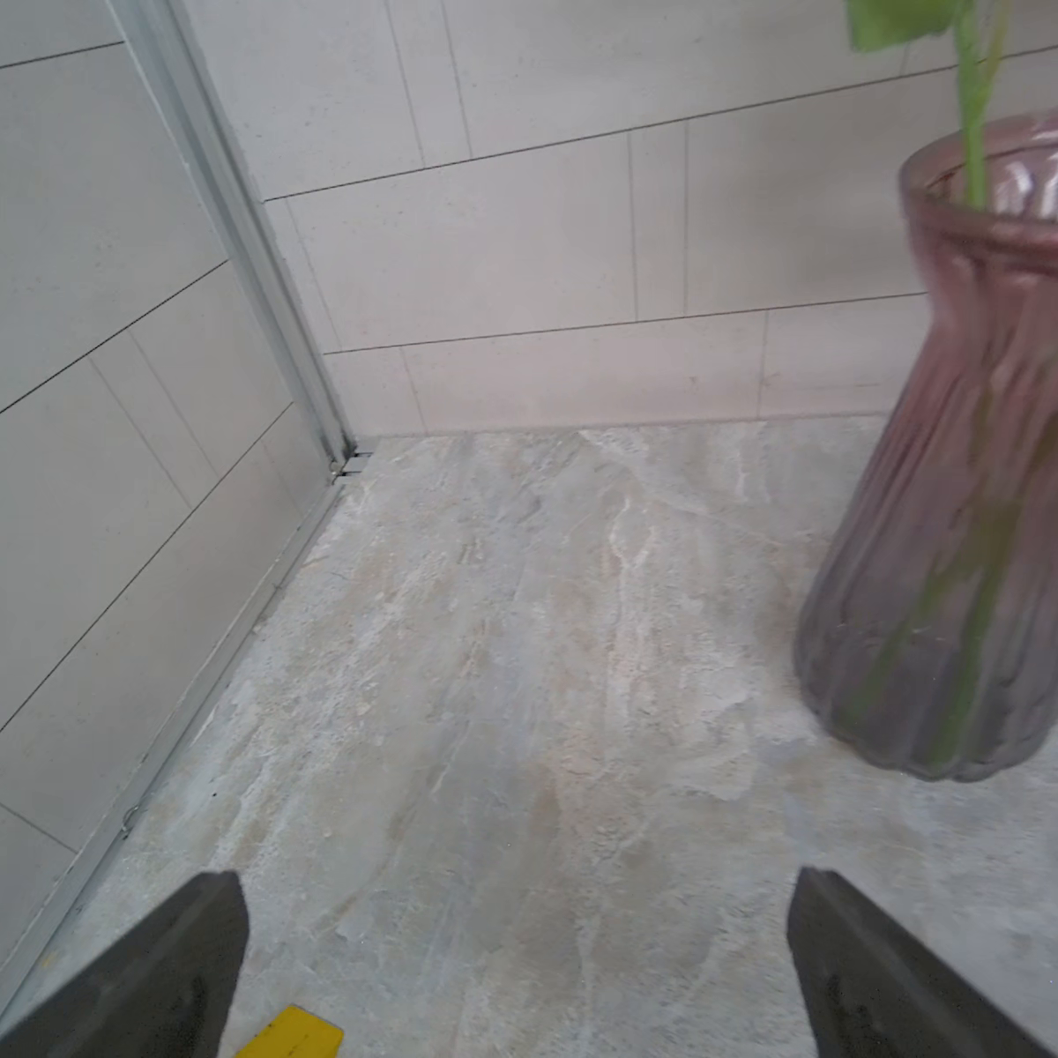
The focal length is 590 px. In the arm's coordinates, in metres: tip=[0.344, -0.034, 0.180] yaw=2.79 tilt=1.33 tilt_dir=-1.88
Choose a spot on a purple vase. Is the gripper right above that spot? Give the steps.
Purple vase: at (951, 607)
Spot straight below the gripper: below the image
Error right in the image: about 0.146 m
Error up in the image: about 0.111 m
Image right, in the arm's axes = (cos(yaw), sin(yaw)) = (cos(2.79), sin(2.79)) = (-0.939, 0.344)
Image up, in the arm's axes = (-sin(yaw), cos(yaw)) = (-0.344, -0.939)
Move = error right * image right + error up * image up = 0.146 * (-0.939, 0.344) + 0.111 * (-0.344, -0.939) = (-0.175, -0.054) m
New position = tip + move = (0.344, -0.034) + (-0.175, -0.054) = (0.169, -0.088) m
Length of the move = sqrt((-0.175)^2 + (-0.054)^2) = 0.183 m
Lined up (within 0.02 m)? 0.183 >= 0.02, so no
